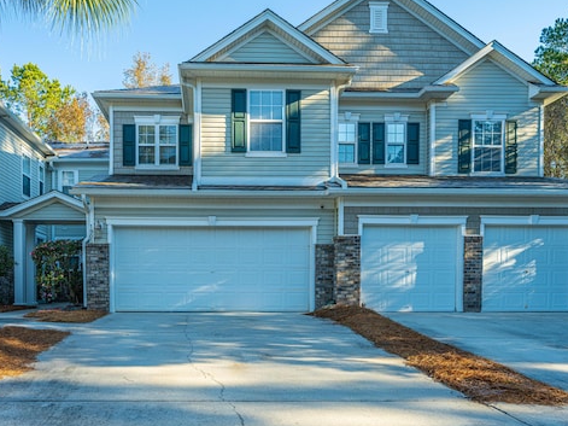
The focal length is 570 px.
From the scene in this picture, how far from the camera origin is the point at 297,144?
1388cm

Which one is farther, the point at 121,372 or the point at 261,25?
the point at 261,25

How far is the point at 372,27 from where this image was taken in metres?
16.6

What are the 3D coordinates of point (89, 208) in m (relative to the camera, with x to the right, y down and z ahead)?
(-4.56, -0.11, 13.62)

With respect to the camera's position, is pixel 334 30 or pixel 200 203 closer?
pixel 200 203

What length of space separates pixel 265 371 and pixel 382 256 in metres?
7.05

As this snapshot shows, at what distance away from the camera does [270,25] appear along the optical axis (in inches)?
548

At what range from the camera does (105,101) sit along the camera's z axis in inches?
626

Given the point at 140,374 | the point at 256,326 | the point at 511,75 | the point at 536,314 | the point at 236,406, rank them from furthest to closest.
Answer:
the point at 511,75
the point at 536,314
the point at 256,326
the point at 140,374
the point at 236,406

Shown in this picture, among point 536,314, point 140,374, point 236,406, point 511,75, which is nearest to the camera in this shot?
point 236,406

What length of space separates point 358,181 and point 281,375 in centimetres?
813

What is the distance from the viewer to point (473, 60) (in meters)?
15.2

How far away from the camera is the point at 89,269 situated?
44.3 feet

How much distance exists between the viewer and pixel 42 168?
23235mm

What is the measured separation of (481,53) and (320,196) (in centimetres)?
618

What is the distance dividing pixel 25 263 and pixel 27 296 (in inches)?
40.9

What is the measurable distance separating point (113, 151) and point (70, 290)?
3935 mm

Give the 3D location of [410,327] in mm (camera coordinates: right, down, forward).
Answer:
(2386, 2157, 10545)

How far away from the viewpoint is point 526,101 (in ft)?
51.2

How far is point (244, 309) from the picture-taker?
13598 millimetres

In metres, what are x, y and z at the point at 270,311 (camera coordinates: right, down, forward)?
(-0.31, 2.37, 13.62)

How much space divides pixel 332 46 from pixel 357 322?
9028mm

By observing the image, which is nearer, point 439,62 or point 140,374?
point 140,374
